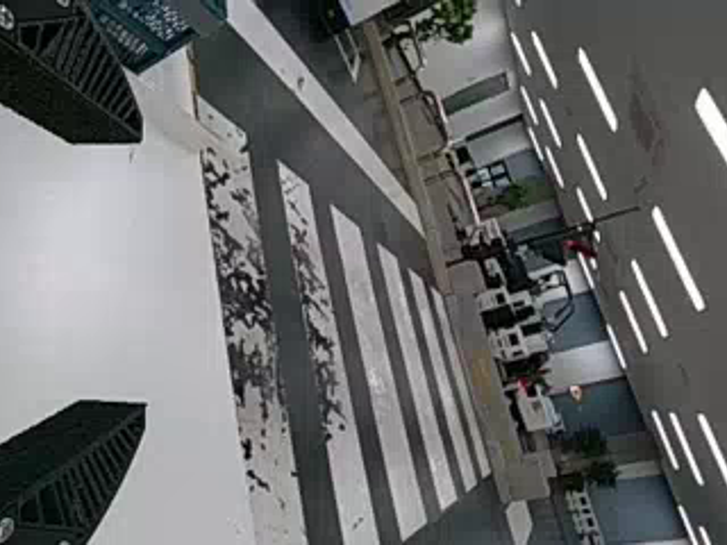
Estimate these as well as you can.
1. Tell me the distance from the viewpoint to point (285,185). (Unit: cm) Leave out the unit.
293.0
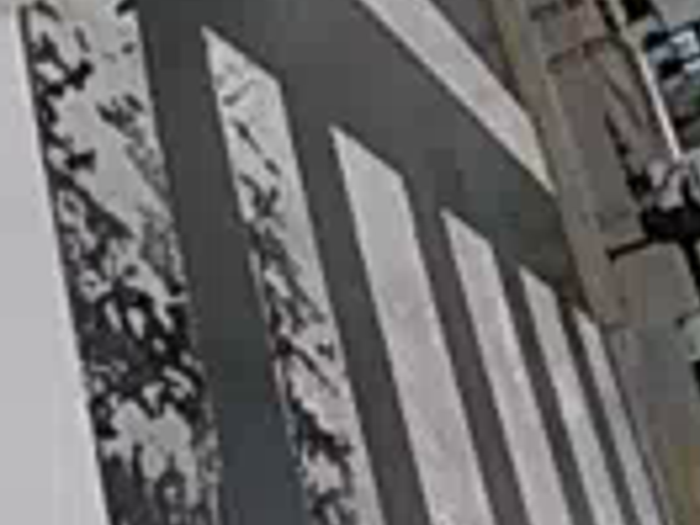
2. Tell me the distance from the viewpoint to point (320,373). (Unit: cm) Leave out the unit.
286.8
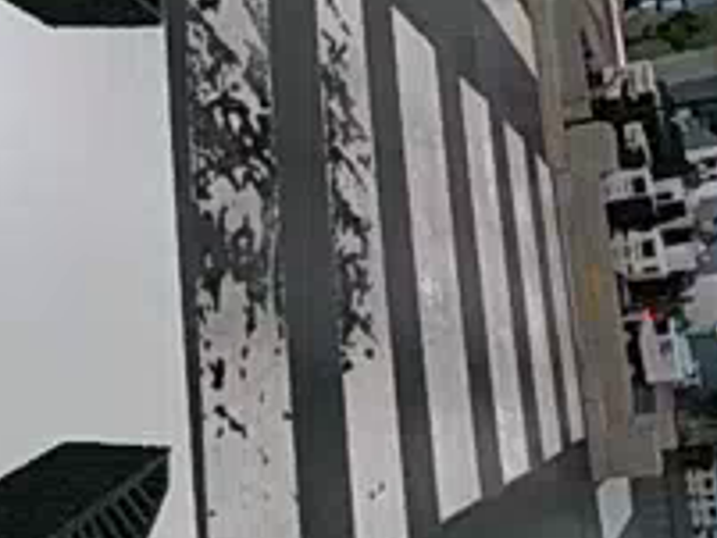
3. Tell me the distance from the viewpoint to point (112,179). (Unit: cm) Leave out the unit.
62.0
